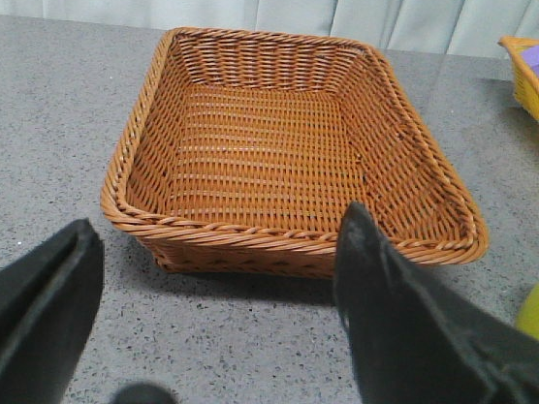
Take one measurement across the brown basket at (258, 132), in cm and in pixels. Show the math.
Actual size: about 24.1 cm
Opposite edges: (117, 147), (446, 160)
Size in pixels = sqrt((446 - 117)^2 + (160 - 147)^2) = 329 px
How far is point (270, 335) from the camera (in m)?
0.295
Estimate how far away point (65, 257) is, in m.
0.093
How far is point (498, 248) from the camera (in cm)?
38.0
